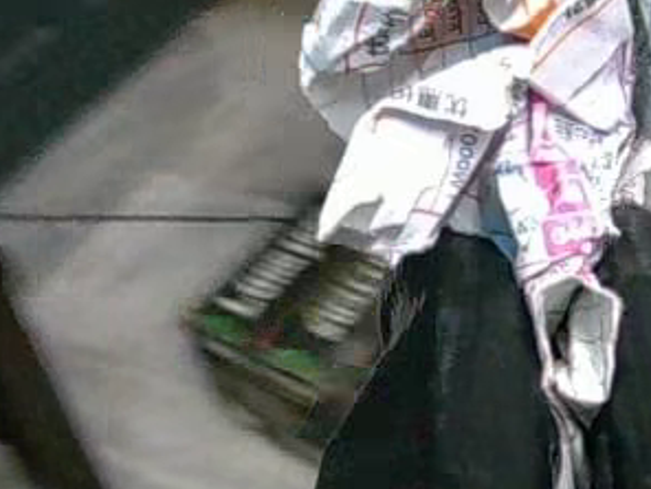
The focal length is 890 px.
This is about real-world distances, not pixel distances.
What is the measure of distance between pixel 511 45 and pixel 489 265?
0.023 meters

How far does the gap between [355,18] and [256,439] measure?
0.873 meters

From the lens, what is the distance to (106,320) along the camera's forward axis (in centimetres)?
104.9

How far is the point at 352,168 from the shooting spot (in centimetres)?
8.1

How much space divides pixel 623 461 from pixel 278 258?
854 mm

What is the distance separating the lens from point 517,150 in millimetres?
78

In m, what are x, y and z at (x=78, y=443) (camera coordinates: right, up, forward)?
(-0.178, -0.145, 0.704)

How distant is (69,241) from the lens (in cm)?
114.2

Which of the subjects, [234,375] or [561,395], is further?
[234,375]

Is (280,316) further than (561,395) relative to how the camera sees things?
Yes

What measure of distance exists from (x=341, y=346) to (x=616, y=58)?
752mm

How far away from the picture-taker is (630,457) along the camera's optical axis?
59 mm

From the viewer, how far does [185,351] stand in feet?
3.316

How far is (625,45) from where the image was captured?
0.276 feet

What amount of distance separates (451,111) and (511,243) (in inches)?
0.50

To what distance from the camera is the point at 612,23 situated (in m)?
0.083

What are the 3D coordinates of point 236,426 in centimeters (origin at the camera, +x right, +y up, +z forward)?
(-8.6, -18.3, 94.6)

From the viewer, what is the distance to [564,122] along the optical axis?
3.16 inches

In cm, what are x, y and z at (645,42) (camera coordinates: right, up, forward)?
(3.3, 2.1, 8.9)
